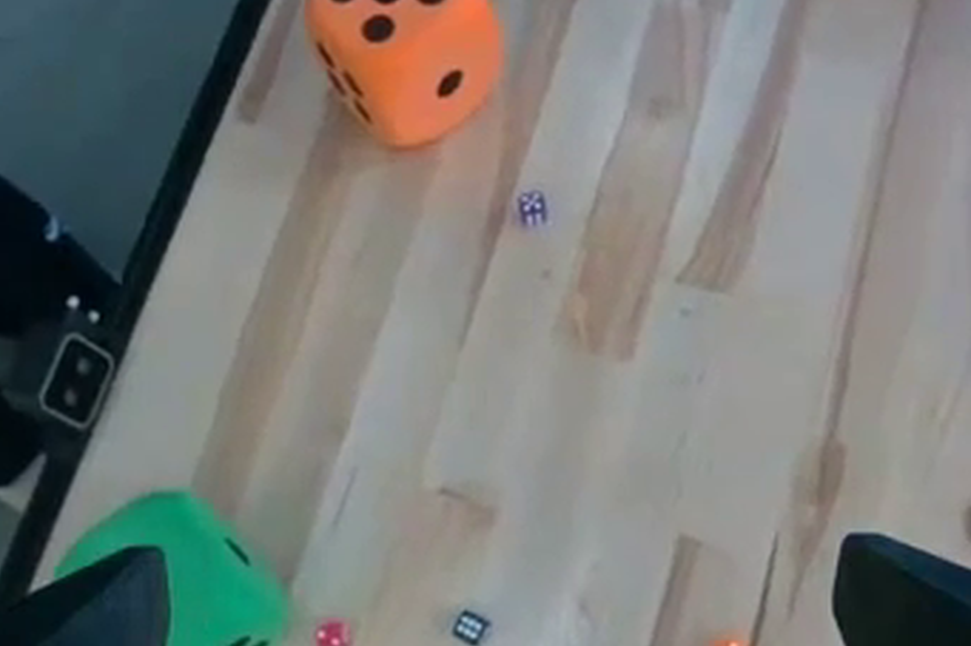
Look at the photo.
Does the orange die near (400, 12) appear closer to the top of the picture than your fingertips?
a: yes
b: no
a
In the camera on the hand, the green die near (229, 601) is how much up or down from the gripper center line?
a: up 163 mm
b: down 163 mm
b
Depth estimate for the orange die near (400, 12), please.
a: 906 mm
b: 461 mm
b
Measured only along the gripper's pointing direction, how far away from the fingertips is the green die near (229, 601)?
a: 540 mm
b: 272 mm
b
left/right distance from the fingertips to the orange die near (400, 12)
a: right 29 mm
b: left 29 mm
b
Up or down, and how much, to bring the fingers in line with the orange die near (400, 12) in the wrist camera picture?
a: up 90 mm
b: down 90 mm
a
